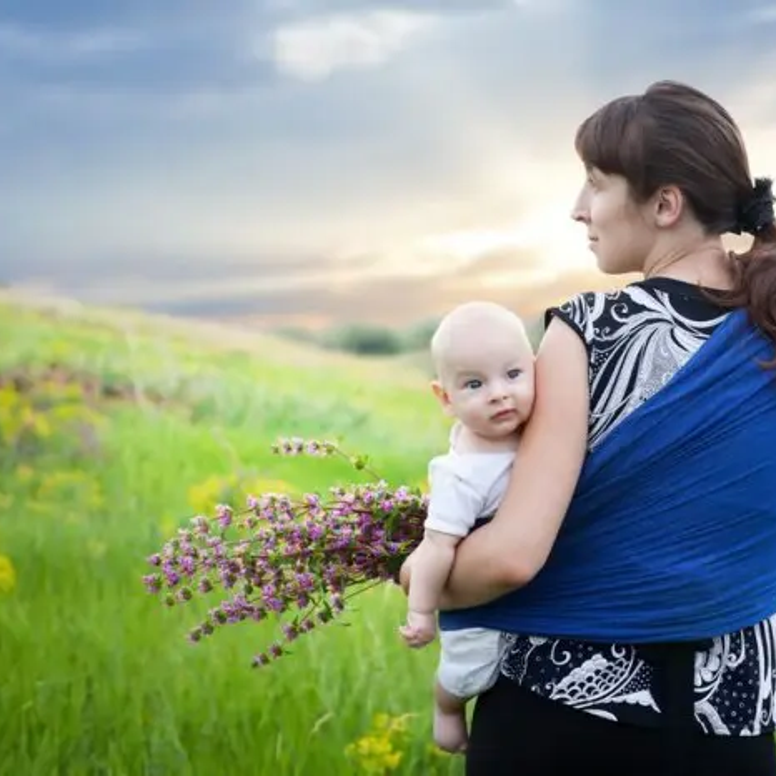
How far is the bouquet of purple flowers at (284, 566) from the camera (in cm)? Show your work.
Edge pixels: (192, 641), (379, 478)
True size ≈ 31.7 cm
Apparent size = √((379 - 192)² + (641 - 478)²) = 248 px
Focal length ≈ 1460 px
Depth = focal length · true size / apparent size = 1460 · 31.7 / 248 = 186.6 cm
